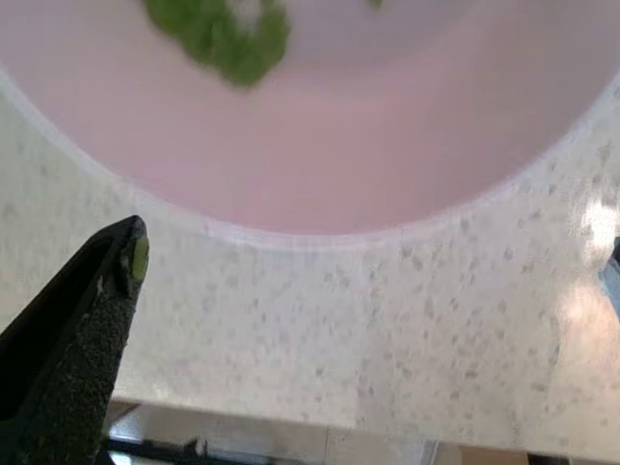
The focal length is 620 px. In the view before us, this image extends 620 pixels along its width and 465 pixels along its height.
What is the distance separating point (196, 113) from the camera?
0.16 metres

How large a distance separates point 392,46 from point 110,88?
6.7cm

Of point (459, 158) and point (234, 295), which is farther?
point (234, 295)

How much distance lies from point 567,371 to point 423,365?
50mm

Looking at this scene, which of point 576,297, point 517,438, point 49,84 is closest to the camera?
point 49,84

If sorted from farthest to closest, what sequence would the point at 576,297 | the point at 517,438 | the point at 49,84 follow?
the point at 517,438
the point at 576,297
the point at 49,84

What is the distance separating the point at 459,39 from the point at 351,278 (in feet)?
0.27

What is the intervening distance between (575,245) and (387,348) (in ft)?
0.23

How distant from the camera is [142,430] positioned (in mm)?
253

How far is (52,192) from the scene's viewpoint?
189 millimetres

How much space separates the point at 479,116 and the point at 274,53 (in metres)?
0.05

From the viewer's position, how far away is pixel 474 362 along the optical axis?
0.696 feet

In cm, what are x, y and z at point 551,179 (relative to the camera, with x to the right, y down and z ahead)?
(6.9, -1.5, 17.4)

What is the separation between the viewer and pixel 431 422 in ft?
0.76

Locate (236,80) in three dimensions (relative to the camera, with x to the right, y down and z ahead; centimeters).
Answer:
(-1.8, -3.8, 15.8)

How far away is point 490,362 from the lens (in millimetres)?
211

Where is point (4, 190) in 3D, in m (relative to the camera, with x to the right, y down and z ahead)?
(-0.093, -0.013, 0.190)

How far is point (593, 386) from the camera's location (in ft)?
0.69

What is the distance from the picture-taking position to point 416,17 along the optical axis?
14.7 cm

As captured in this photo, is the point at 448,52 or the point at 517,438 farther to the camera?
the point at 517,438

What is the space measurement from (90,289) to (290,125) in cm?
7.8

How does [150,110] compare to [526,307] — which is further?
[526,307]

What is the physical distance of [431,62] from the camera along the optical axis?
0.15m
